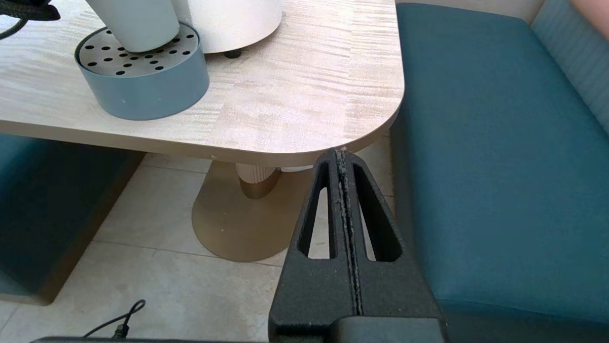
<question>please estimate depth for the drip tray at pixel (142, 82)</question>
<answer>11.8 inches</answer>
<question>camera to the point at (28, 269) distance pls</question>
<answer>30.8 inches</answer>
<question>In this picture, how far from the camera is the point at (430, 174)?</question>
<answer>26.8 inches</answer>
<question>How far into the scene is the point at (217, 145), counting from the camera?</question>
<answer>12.4 inches</answer>
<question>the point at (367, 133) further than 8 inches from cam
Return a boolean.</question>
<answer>true</answer>
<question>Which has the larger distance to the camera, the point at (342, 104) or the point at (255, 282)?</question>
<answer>the point at (255, 282)</answer>
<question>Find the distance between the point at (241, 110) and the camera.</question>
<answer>13.8 inches</answer>
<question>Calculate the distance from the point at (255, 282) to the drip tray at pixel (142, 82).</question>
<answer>30.2 inches</answer>
